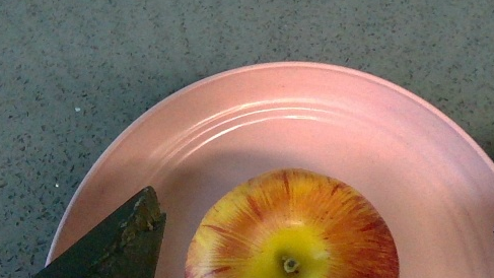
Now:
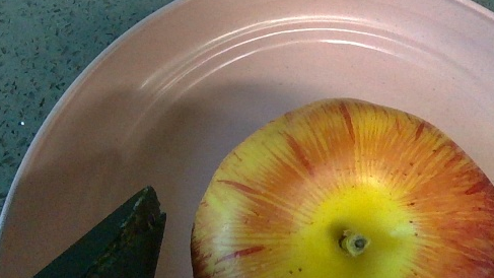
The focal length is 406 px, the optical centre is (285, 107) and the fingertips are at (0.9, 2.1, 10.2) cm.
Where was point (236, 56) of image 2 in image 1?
[223, 130]
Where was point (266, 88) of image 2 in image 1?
[245, 155]
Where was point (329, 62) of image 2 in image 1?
[294, 133]
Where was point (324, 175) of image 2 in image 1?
[270, 220]
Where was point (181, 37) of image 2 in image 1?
[180, 119]
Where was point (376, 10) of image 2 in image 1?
[330, 94]
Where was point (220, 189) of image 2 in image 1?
[204, 230]
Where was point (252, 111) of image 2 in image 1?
[233, 172]
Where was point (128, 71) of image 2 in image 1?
[140, 146]
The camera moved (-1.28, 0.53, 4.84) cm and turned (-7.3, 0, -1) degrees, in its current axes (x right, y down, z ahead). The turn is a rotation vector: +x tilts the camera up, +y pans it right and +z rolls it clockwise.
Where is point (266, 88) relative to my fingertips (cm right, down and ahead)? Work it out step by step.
Match in image 1: (245, 155)
Lens distortion: small
Corrected for the turn = (245, 155) rotated by (7.3, 0, 1) degrees = (245, 102)
Disparity in x = 245 − 266 = -21 px
Pixels from centre = 245 − 285 = -40 px
Depth = (focal length × move right − pixels from centre × move ahead) ÷ disparity = (406 × (-1.28) − (-40) × 4.84) ÷ (-21) = (-519.68 − (-193.6)) ÷ (-21) = -326.08 ÷ (-21) = 15.5 cm
Right of the camera = (x − centre x) × depth ÷ focal length = (266 − 285) × 15.5 ÷ 406 = -0.7 cm
Down from the camera = (y − centre y) × depth ÷ focal length = (88 − 107) × 15.5 ÷ 406 = -0.7 cm
Offset = (right, down, depth) − fingertips = (-0.7, -0.7, 15.5) − (0.9, 2.1, 10.2) = (-1.6, -2.8, 5.3) cm
Would the fingertips close on that exact spot? no
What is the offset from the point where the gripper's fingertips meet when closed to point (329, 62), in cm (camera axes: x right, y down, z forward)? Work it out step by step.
Match in image 1: (294, 133)
Lens distortion: small
Corrected for the turn = (294, 133) rotated by (7.3, 0, 1) degrees = (294, 81)
Disparity in x = 294 − 329 = -35 px
Pixels from centre = 294 − 285 = 9 px
Depth = (focal length × move right − pixels from centre × move ahead) ÷ disparity = (406 × (-1.28) − 9 × 4.84) ÷ (-35) = (-519.68 − 43.56) ÷ (-35) = -563.24 ÷ (-35) = 16.1 cm
Right of the camera = (x − centre x) × depth ÷ focal length = (329 − 285) × 16.1 ÷ 406 = 1.7 cm
Down from the camera = (y − centre y) × depth ÷ focal length = (62 − 107) × 16.1 ÷ 406 = -1.8 cm
Offset = (right, down, depth) − fingertips = (1.7, -1.8, 16.1) − (0.9, 2.1, 10.2) = (0.8, -3.9, 5.9) cm
Would the fingertips close on that exact spot? no
